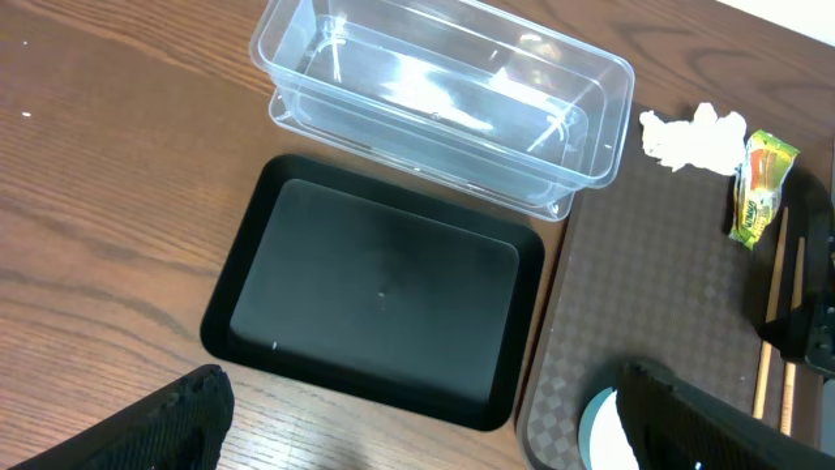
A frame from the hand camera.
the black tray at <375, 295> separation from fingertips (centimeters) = 30.8
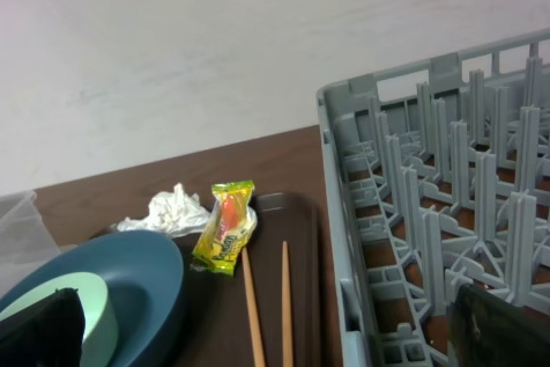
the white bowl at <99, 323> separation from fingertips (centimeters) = 24.2
